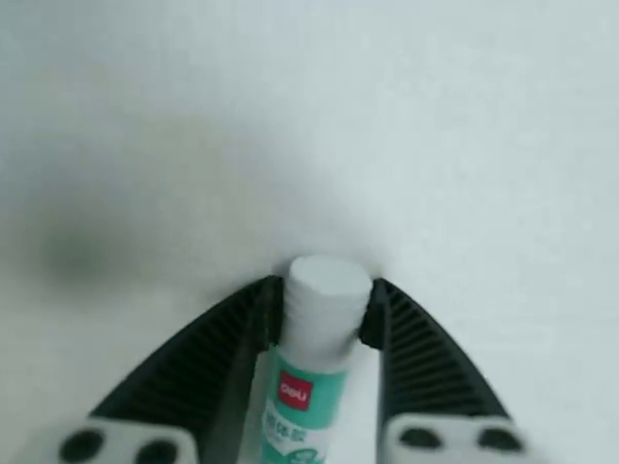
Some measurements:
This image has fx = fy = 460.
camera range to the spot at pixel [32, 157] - 133 millimetres.
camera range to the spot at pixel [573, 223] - 143 millimetres.
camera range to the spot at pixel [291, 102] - 127 millimetres.
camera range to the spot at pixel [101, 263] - 147 millimetres.
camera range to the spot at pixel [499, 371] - 167 millimetres.
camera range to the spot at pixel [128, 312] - 154 millimetres.
